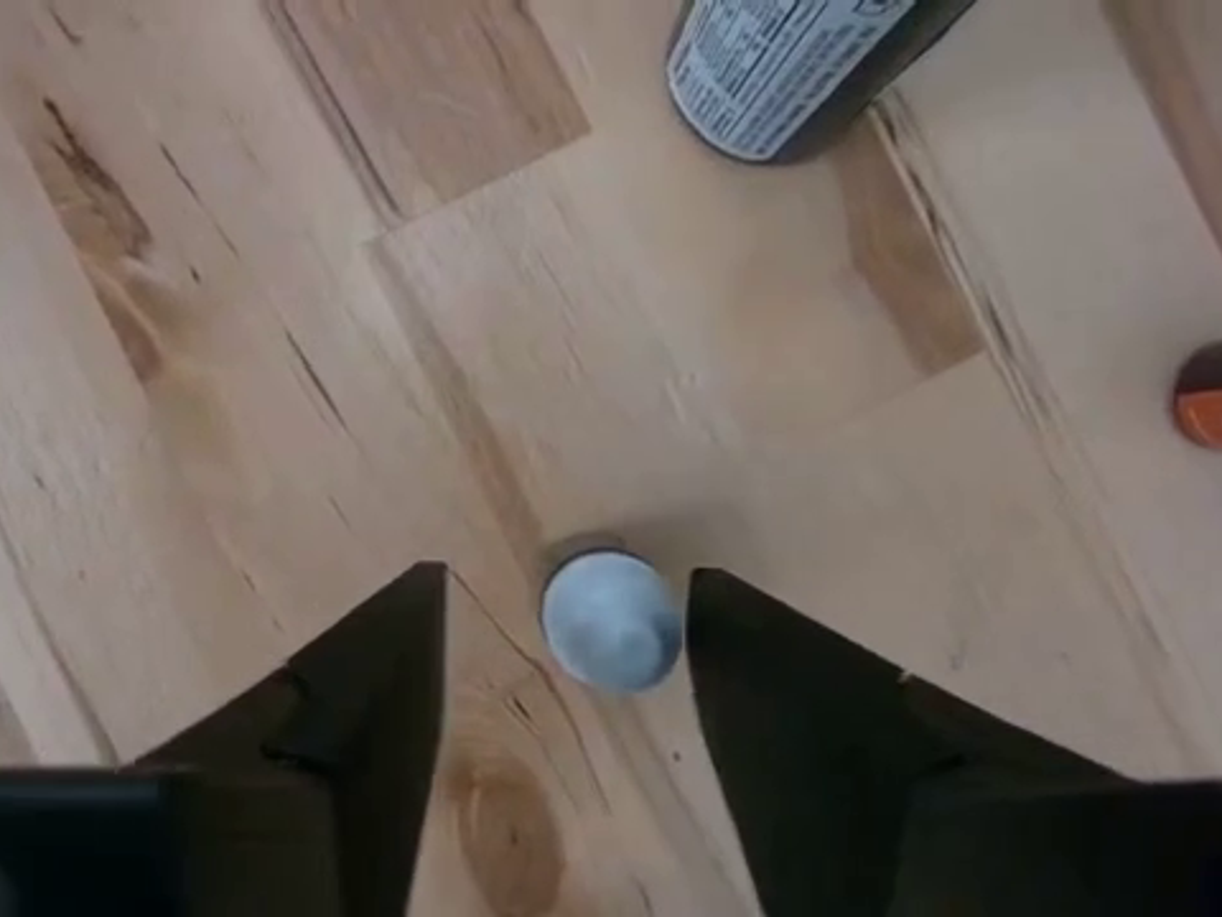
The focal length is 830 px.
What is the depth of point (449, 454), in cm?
13.8
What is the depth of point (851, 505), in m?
0.138
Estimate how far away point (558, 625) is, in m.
0.104
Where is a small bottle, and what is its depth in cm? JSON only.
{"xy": [607, 620], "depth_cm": 9.7}
